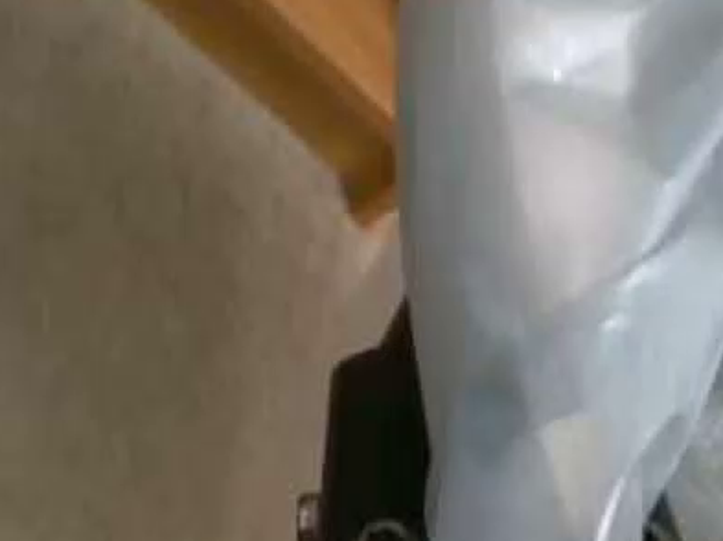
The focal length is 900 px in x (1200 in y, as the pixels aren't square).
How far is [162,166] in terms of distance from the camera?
1.482ft

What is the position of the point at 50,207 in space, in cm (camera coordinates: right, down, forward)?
(-14.1, -2.1, 41.2)

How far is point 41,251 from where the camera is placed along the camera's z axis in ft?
1.332

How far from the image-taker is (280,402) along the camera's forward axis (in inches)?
18.38

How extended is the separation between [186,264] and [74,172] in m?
0.063

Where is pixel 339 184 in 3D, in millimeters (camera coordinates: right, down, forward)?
(-12, -36, 517)

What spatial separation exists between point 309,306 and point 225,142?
0.079m

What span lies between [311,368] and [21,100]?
6.93 inches

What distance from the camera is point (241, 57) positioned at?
47.4cm

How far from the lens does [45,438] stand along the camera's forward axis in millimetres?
391

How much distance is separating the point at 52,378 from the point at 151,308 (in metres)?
0.055

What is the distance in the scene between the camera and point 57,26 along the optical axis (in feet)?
1.419

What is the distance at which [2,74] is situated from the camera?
0.411 meters

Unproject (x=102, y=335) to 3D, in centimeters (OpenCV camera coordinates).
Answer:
(-11.9, 2.3, 41.5)

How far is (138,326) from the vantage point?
1.399 feet

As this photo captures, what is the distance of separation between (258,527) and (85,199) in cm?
14.5

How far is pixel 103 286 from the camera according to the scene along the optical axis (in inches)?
16.54
